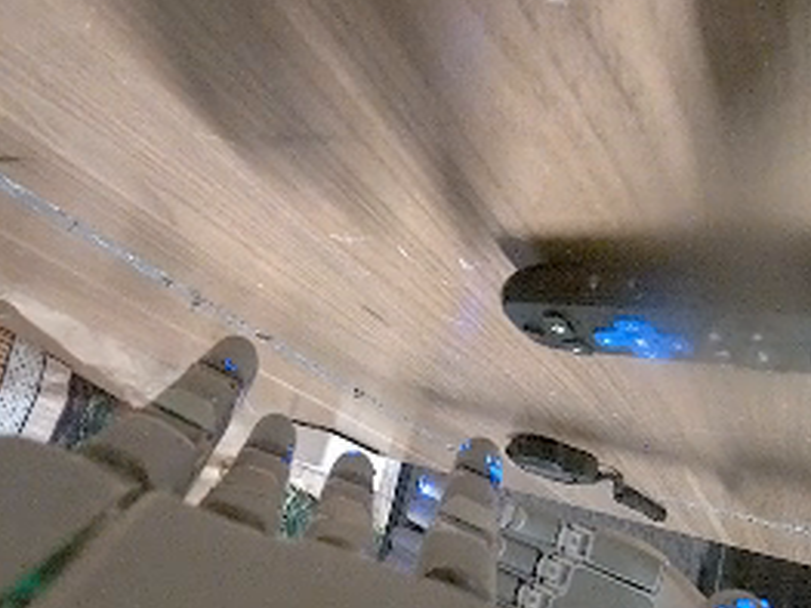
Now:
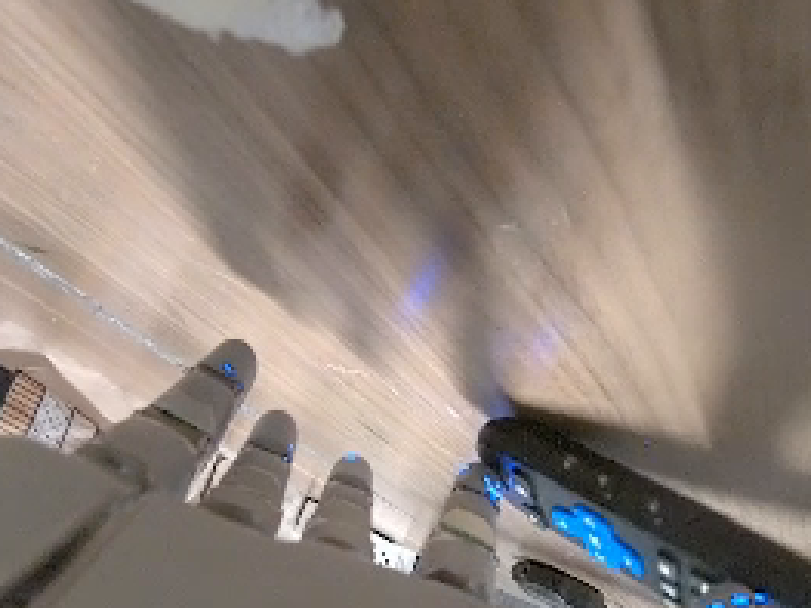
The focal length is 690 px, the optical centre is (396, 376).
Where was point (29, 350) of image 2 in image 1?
out of view
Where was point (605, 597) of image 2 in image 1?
[599, 460]
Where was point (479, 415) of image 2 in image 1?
[492, 261]
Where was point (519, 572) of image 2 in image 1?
[515, 448]
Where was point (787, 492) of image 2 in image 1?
[805, 274]
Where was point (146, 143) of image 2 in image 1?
out of view
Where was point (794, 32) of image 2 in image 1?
out of view
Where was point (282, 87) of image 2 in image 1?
out of view
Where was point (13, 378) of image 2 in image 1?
out of view
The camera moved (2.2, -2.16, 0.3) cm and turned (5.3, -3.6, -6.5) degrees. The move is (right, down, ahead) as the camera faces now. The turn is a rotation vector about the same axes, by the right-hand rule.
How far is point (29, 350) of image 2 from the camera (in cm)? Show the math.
In image 1: out of view, so can't triangulate
Depth ≈ 57.9 cm
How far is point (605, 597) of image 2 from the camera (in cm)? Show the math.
In image 1: (599, 460)
Lens distortion: small, but non-square pixels can throw off triangulation
Depth ≈ 48.9 cm
